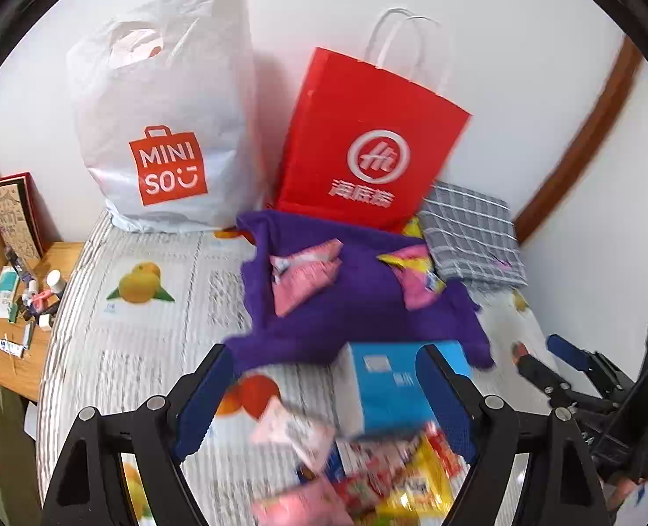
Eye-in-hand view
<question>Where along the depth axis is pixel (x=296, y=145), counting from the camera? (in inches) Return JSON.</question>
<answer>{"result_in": 12}</answer>
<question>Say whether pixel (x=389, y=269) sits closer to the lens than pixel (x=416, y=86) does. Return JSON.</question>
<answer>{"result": false}</answer>
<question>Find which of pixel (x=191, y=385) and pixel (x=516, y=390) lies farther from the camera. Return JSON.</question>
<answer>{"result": "pixel (x=516, y=390)"}</answer>
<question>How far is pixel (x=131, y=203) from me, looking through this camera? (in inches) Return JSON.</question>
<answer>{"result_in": 11}</answer>
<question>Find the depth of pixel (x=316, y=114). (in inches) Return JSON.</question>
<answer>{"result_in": 11}</answer>
